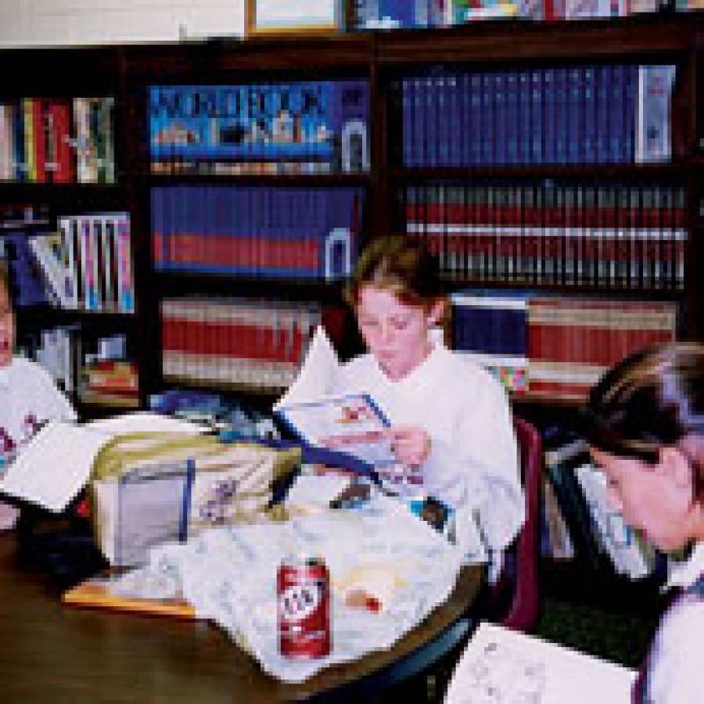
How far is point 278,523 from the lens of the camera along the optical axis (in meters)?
2.06

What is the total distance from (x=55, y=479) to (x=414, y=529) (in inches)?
24.9

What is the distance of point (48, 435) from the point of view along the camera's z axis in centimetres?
220

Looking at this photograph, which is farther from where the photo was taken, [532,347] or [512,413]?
[532,347]

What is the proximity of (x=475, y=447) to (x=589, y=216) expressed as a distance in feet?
3.91

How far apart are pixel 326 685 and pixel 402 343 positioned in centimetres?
110

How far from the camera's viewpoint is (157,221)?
13.1ft

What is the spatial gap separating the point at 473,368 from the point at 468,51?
1145 mm

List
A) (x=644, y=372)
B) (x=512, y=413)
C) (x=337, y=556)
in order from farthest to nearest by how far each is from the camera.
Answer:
(x=512, y=413), (x=337, y=556), (x=644, y=372)

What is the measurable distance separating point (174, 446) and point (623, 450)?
2.90 ft

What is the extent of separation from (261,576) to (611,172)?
6.10 feet

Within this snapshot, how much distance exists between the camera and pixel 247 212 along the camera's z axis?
3830 millimetres

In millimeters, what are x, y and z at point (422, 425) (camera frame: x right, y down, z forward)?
(153, 158, 2576)

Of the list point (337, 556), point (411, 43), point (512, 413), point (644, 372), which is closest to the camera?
point (644, 372)

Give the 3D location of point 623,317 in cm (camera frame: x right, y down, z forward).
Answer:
(76, -10, 334)

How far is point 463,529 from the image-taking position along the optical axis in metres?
2.14

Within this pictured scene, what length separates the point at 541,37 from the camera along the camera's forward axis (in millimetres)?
3225

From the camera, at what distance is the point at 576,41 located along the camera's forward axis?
3191 mm

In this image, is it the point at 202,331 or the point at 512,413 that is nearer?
the point at 512,413

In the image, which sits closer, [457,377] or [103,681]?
[103,681]

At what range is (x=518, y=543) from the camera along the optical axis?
2.33 m

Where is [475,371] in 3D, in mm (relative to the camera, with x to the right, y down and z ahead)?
(267, 43, 2584)

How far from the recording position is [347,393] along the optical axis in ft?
7.87
